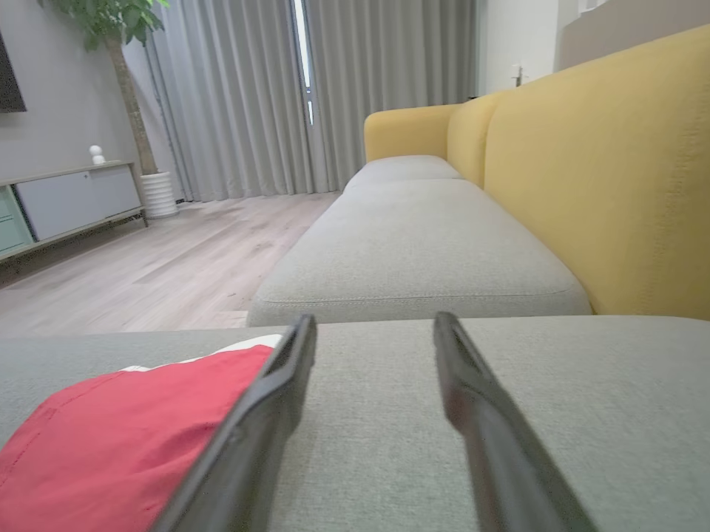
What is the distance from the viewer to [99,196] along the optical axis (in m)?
2.418

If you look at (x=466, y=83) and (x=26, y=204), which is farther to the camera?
(x=466, y=83)

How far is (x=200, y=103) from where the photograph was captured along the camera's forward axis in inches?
138.96

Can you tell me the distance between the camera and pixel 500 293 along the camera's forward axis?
0.534m

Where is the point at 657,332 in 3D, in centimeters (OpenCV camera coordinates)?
(31.2, 6.7, 35.3)

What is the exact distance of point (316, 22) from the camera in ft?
10.509

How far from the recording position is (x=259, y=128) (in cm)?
355.1

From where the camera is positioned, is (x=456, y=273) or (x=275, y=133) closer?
(x=456, y=273)

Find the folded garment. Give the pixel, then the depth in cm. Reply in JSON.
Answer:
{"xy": [117, 444], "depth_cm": 19.3}

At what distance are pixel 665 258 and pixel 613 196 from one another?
0.118m

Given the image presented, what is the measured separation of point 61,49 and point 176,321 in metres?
2.538

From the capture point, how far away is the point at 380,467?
0.217m

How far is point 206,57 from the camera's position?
11.139 feet

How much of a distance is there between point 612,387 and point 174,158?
13.537ft

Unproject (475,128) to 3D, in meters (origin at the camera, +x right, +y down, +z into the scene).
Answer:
(0.503, -0.571, 1.543)

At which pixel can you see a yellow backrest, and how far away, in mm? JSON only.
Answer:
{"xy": [671, 162], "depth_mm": 425}

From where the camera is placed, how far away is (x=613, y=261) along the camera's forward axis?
51.7 centimetres

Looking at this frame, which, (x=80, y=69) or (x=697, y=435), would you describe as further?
(x=80, y=69)

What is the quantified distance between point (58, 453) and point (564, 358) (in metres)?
0.376
